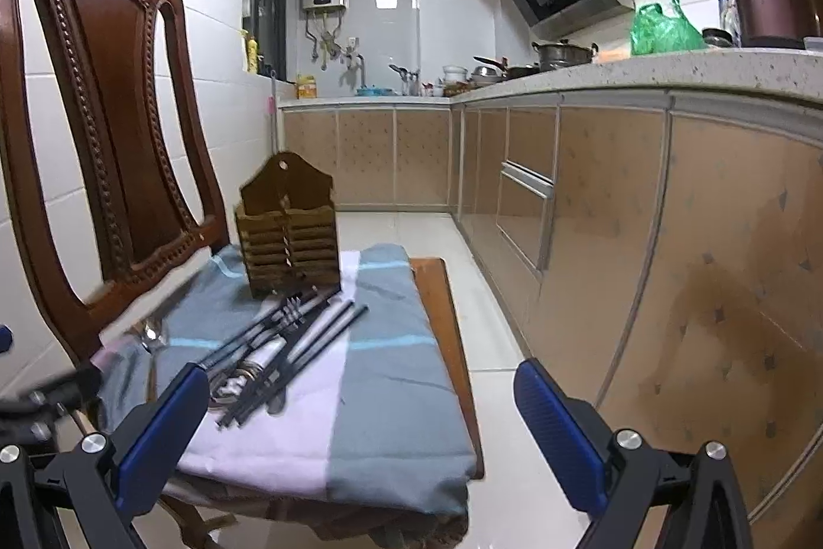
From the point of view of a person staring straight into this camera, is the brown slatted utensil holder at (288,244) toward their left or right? Right
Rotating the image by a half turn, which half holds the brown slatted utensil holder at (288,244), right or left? Right
